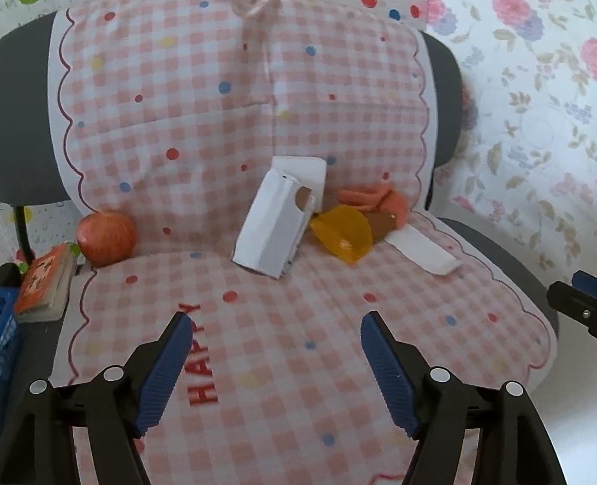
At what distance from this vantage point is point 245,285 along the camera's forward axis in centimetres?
29.2

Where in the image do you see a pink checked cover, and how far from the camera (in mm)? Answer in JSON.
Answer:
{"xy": [272, 345], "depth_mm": 230}

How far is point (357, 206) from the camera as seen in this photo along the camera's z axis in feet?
1.323

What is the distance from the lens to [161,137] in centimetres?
28.6

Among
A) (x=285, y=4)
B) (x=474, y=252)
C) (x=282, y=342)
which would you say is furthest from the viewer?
(x=474, y=252)

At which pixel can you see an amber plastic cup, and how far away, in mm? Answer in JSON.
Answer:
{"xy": [341, 232], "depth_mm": 365}

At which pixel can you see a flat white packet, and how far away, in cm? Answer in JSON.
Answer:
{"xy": [424, 251], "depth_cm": 40.2}

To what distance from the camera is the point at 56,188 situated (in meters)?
0.264

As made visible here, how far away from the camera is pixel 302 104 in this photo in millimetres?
342

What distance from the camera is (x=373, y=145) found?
419 mm

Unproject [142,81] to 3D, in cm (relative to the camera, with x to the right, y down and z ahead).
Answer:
(-17.3, -18.6, 25.0)

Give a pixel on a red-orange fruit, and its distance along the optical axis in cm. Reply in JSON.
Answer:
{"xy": [106, 237], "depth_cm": 29.3}

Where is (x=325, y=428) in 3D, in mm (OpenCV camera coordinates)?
(22, 134, 174)

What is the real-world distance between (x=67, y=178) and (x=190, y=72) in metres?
0.203

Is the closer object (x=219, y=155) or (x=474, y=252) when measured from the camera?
(x=219, y=155)

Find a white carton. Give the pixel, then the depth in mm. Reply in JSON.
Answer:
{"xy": [277, 225], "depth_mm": 333}

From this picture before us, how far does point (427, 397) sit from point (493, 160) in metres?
0.721

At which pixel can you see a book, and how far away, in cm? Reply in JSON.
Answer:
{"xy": [46, 282], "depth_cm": 21.9}

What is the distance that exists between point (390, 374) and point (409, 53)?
493mm

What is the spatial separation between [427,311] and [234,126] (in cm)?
31.2

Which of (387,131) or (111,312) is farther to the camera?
(387,131)

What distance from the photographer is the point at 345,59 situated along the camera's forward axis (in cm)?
34.3

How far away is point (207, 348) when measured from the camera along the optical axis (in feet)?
0.732
